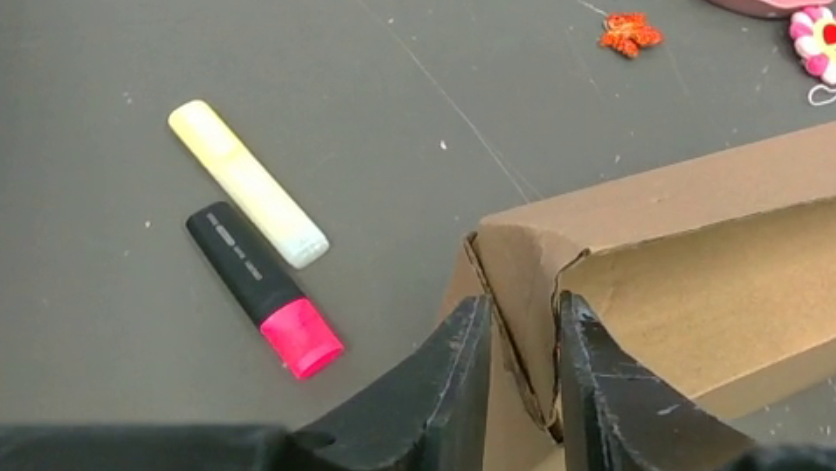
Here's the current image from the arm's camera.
**Of the two, the black-pink marker located at [285, 317] and the box, which one is farther back?**
the black-pink marker

**Determine the physical width of the yellow marker located at [226, 160]. (in centimetres)**
2.3 cm

**Can you estimate how wide the black-pink marker located at [285, 317] actually is in centimetres?**
2.6 cm

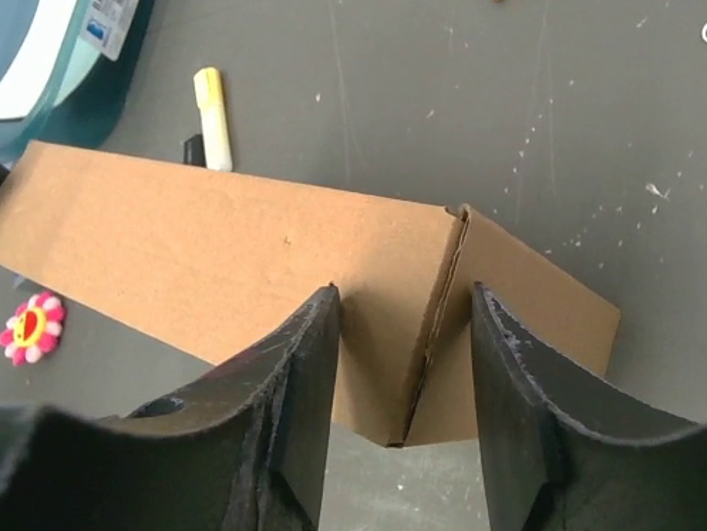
**Of the two, the yellow highlighter and the box located at [198, 256], which one is farther back?**
the yellow highlighter

**Determine the physical width of the flower toy located at [30, 335]. (in centimetres)**
7.1 cm

